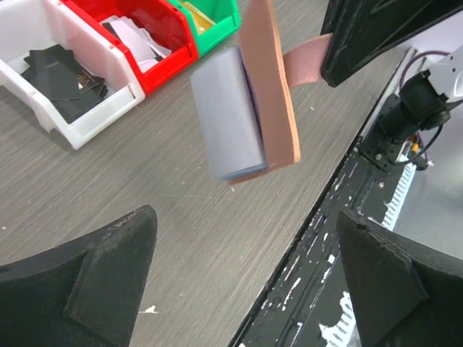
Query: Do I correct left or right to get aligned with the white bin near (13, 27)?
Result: Left.
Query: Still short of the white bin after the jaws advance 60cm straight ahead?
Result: No.
